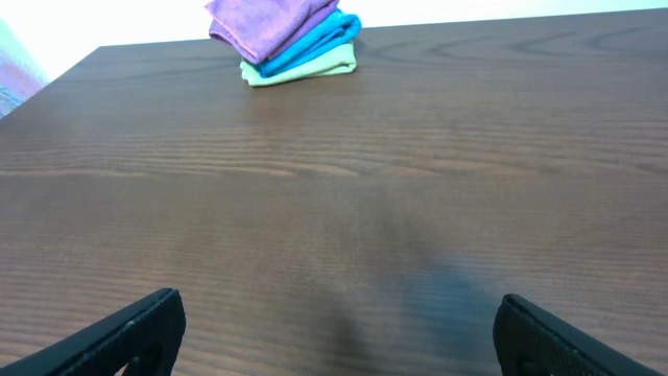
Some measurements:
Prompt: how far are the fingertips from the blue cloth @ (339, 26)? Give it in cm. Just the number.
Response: 42.5

